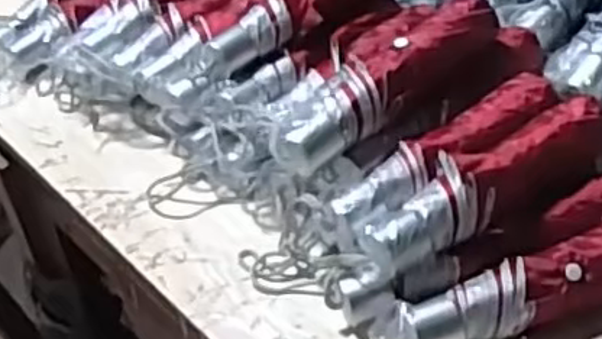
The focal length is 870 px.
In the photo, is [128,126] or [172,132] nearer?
[172,132]

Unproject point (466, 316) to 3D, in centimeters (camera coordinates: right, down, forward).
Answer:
(12.0, 10.6, 64.0)

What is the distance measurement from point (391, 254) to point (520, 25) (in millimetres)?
317

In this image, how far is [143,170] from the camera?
85.9 cm

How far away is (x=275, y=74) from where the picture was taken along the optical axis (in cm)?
82.0

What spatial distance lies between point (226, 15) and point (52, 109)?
8.66 inches

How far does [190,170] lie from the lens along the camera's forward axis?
0.83m

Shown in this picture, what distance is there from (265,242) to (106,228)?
0.487ft

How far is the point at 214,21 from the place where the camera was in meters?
0.89

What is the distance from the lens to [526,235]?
0.69 metres

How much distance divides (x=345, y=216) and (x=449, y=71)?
6.72 inches

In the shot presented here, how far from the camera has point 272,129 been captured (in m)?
0.72

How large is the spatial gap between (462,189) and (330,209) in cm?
10.2

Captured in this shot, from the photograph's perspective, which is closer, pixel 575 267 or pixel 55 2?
pixel 575 267

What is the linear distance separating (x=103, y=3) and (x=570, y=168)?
58.6 centimetres

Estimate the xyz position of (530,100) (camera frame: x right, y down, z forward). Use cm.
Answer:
(19.5, -5.8, 73.8)

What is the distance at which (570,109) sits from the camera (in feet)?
2.35

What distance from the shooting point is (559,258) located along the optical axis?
657 mm

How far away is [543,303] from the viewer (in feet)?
2.11

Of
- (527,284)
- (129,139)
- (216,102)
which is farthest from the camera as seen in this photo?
(129,139)

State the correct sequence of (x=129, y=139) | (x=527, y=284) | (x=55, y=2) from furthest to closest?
(x=55, y=2)
(x=129, y=139)
(x=527, y=284)

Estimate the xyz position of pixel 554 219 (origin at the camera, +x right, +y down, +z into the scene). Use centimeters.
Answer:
(20.0, 3.9, 69.0)
